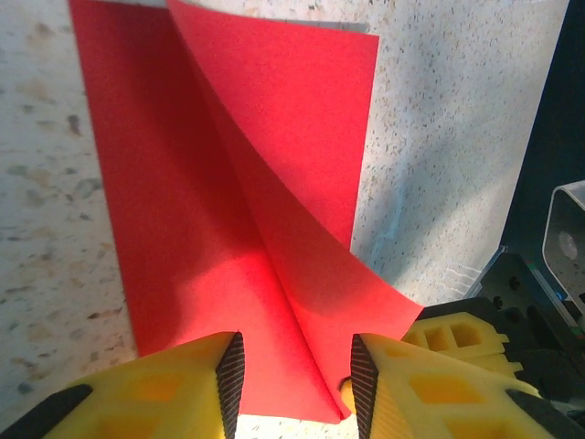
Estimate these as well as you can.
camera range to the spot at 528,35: 312 millimetres.
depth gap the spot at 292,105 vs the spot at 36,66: 49 millimetres.
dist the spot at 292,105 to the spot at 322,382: 121 millimetres.
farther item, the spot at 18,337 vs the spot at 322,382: The spot at 322,382.
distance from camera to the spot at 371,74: 134 millimetres.
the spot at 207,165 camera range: 89 millimetres.
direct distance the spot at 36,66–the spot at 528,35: 383 millimetres.
